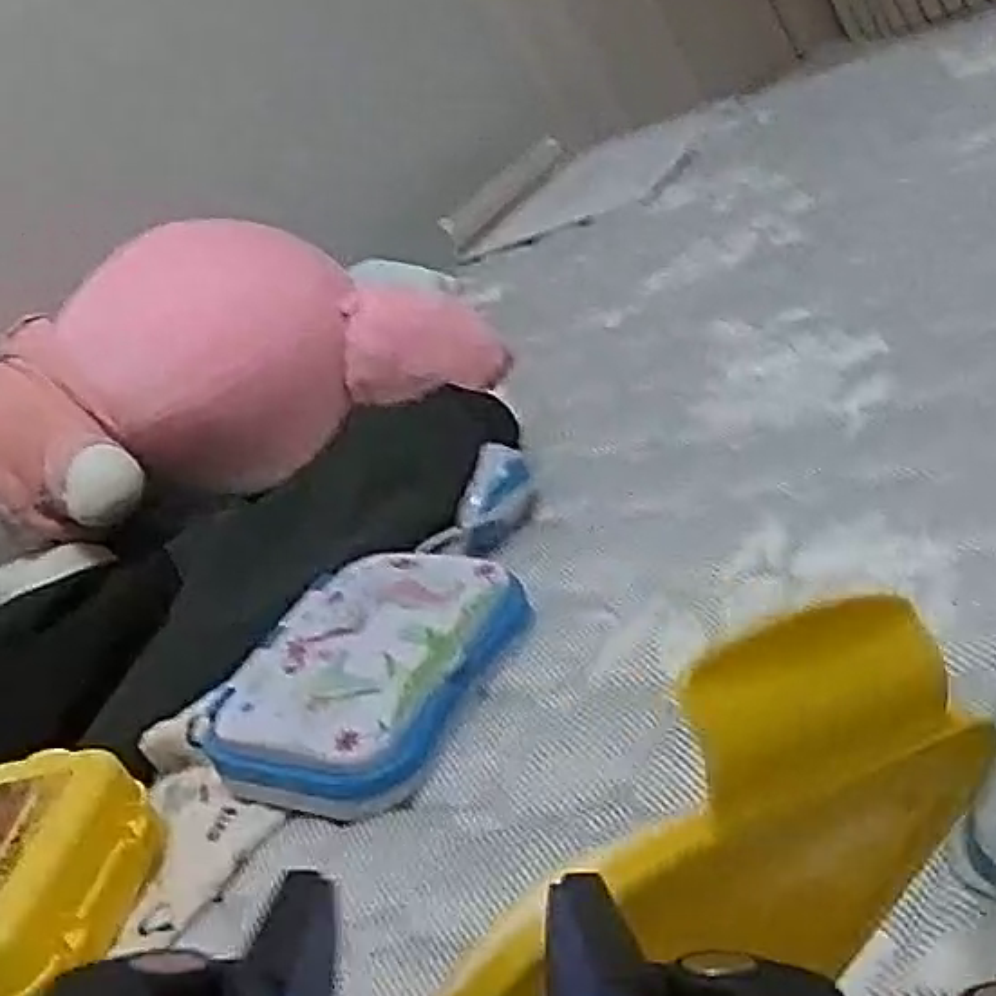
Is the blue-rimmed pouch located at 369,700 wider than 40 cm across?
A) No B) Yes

A) No

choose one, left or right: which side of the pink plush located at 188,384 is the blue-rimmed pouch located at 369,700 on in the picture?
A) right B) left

A) right

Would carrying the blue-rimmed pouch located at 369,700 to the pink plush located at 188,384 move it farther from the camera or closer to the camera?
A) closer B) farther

B) farther

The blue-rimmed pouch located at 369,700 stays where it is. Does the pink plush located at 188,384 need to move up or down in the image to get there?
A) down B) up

A) down

